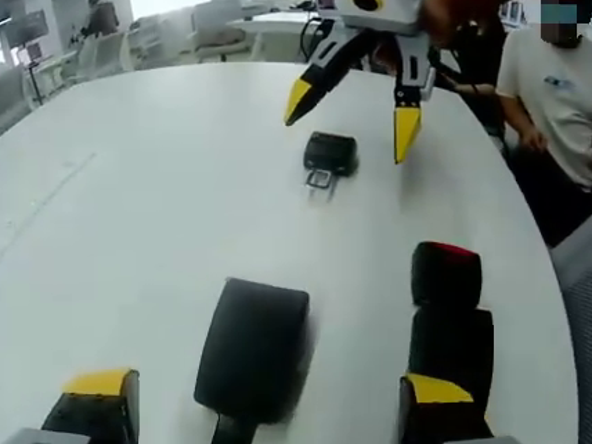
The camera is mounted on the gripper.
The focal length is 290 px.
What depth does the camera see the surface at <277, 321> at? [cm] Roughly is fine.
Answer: About 15 centimeters.
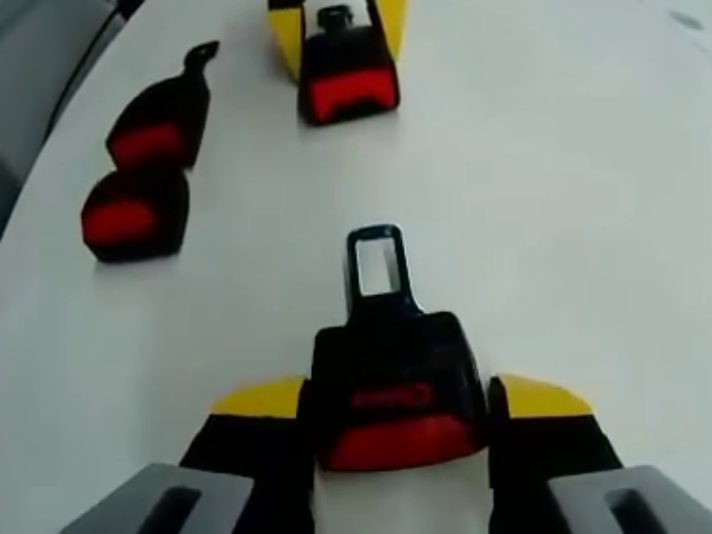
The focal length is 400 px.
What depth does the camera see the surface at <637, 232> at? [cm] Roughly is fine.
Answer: About 15 centimeters.
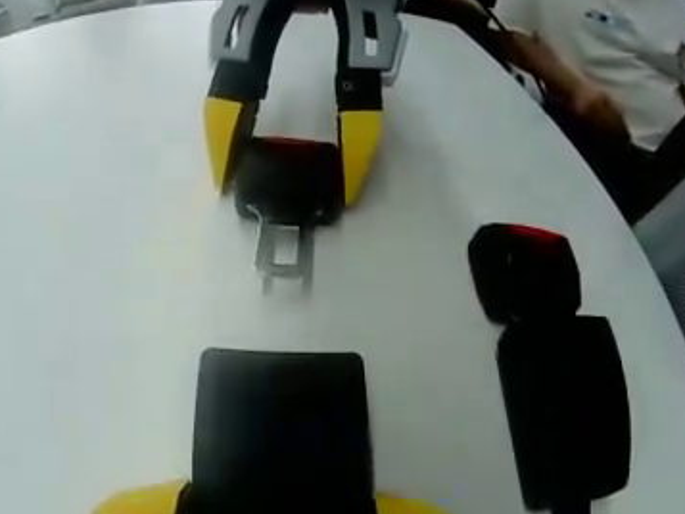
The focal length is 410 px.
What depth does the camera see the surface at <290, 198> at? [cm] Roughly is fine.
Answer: About 18 centimeters.
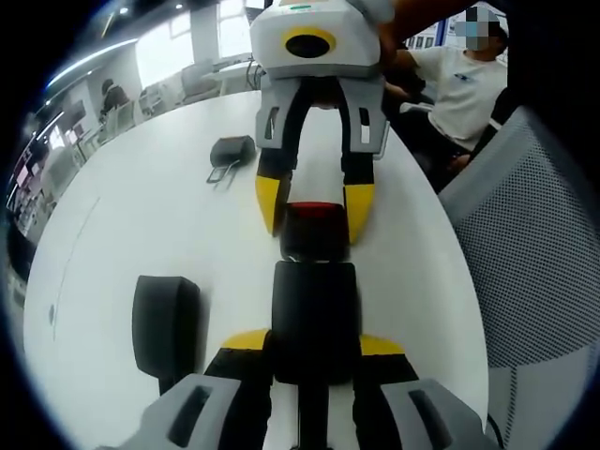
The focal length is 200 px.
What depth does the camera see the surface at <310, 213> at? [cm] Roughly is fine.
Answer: About 15 centimeters.
